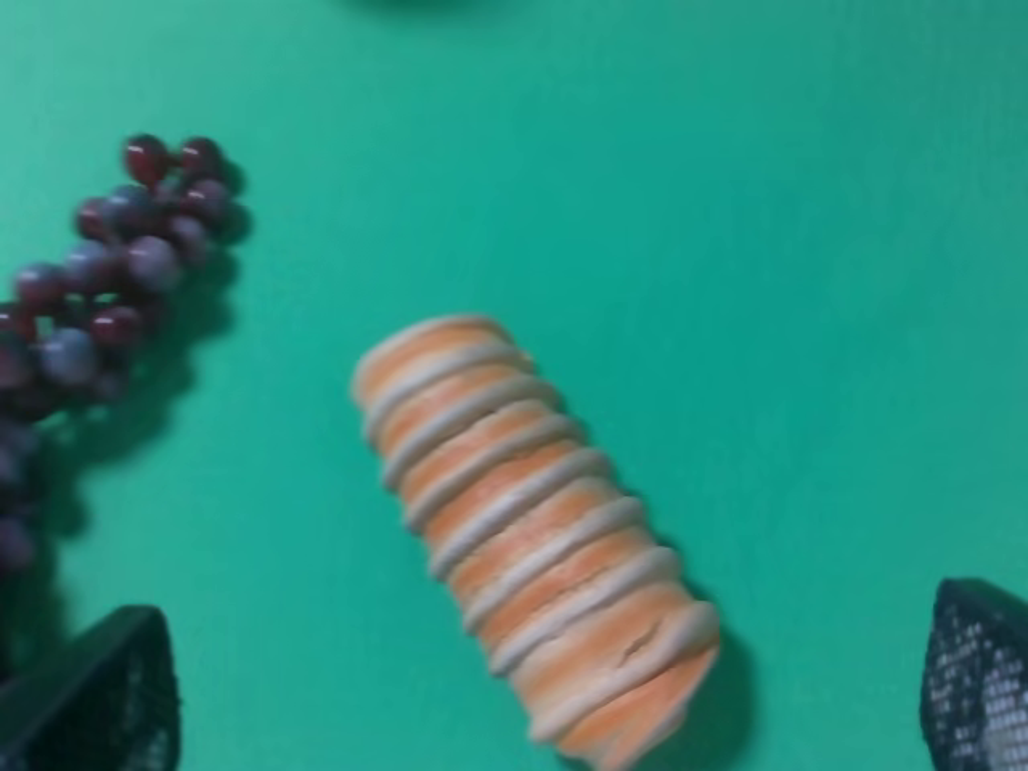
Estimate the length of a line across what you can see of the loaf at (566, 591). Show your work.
Real size ≈ 14.4 cm
Endpoints: (389, 341), (668, 734)
Apparent size = √((668 - 389)² + (734 - 341)²) = 482 px
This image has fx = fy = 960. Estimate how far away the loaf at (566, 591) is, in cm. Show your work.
Depth = focal length · real size / apparent size = 960 · 14.4 / 482 = 28.7 cm
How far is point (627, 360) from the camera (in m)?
0.332
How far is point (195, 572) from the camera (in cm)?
33.2
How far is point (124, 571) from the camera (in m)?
0.336
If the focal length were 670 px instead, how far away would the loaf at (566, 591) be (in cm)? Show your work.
Depth = focal length · real size / apparent size = 670 · 14.4 / 482 = 20.0 cm
